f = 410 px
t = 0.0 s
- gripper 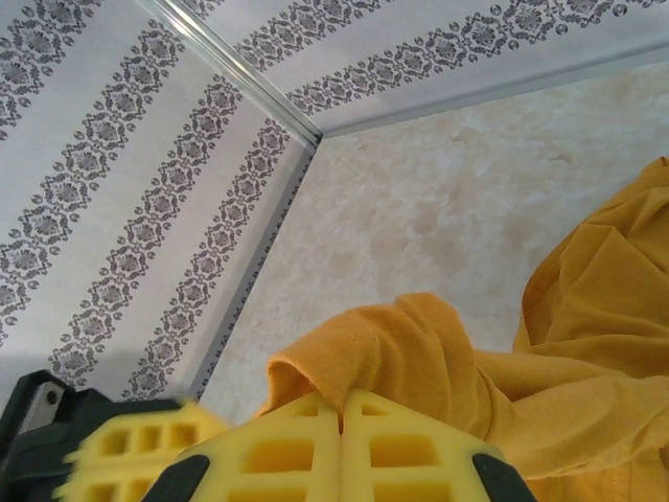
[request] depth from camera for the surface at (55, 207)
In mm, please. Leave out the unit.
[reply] 640
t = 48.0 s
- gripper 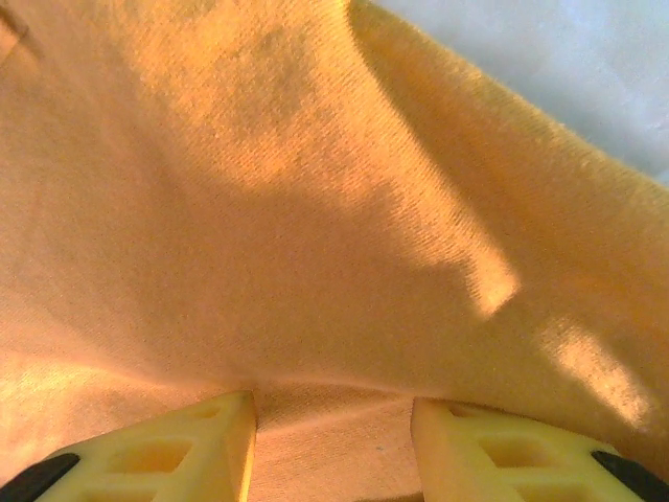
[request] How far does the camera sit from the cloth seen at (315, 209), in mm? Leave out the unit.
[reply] 78
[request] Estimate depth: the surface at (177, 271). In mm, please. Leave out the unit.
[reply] 89
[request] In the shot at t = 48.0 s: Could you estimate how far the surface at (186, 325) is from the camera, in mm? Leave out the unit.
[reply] 90
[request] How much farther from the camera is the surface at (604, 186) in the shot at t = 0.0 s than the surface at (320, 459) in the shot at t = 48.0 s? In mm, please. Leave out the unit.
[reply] 314
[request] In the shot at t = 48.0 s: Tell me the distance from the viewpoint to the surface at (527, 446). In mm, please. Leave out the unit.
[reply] 71
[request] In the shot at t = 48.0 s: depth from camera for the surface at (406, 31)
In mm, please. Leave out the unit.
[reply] 67
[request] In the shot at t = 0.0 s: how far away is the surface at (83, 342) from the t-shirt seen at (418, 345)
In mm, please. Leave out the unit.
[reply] 729
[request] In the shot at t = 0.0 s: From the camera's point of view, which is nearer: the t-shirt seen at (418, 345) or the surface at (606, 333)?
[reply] t-shirt seen at (418, 345)
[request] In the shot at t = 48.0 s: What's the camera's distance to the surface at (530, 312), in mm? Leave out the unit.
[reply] 76
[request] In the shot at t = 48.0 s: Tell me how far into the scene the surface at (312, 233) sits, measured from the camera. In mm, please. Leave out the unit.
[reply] 80
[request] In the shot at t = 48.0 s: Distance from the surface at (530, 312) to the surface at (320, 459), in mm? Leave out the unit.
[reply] 60
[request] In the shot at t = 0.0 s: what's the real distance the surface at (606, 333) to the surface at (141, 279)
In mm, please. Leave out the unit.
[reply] 695
